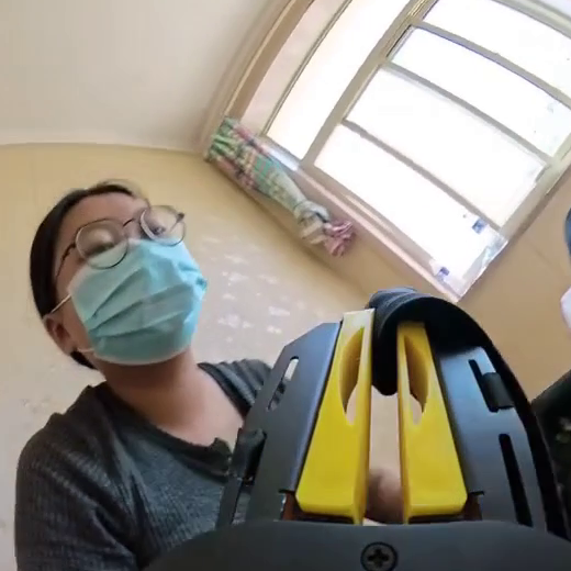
### Is pixel <280, 433> set back farther from the camera than pixel <549, 271>? True or false?
false

### From where the camera stands, is pixel <291, 256> or pixel <272, 450> closer? Tell me briefly.
Closer: pixel <272, 450>

### Find the distance between pixel <177, 86> and the camera. Use feet. No need to be exact. Tell me briefly.
Close to 7 ft.

### Which of pixel <480, 248> and pixel <392, 90> is at the front, depth-wise? Tell me briefly.
Pixel <480, 248>, by the look of it.

### If I drew a straight line from pixel <280, 433> to pixel <549, 271>, how long would it be (feet)? No need to be exact. Answer in a sentence.
I get 6 ft.

